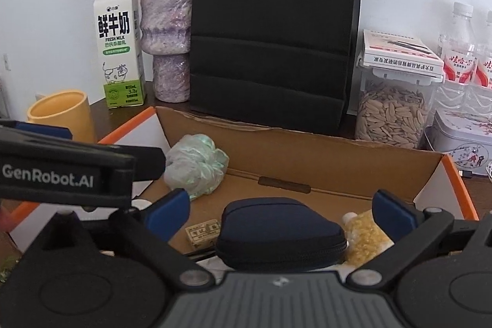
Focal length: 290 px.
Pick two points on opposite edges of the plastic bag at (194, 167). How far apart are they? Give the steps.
Real size ≈ 6.2 cm
Edges: (173, 146), (215, 188)
Size in the image = √((215 - 173)² + (188 - 146)²) = 59 px
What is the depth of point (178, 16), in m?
0.436
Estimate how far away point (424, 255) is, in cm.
6.6
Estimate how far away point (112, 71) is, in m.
0.450
